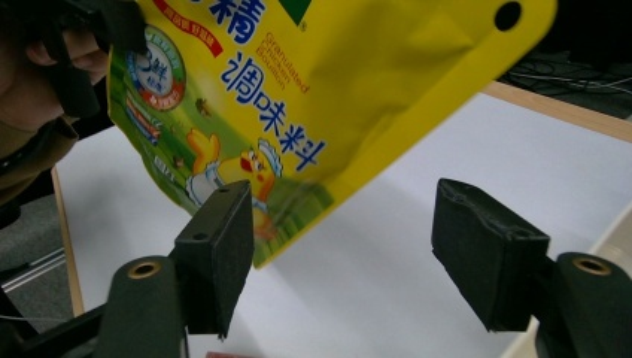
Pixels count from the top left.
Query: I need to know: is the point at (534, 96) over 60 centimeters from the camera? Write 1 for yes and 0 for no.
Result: 0
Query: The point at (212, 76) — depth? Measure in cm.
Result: 14.9 centimeters
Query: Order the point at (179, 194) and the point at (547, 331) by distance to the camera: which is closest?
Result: The point at (547, 331)
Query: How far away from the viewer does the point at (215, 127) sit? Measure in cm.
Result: 15.9 centimeters
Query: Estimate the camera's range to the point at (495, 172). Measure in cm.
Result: 32.6 centimeters
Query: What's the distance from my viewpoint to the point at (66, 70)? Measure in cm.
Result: 23.1 centimeters
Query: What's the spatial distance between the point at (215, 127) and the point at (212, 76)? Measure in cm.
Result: 2.4 centimeters
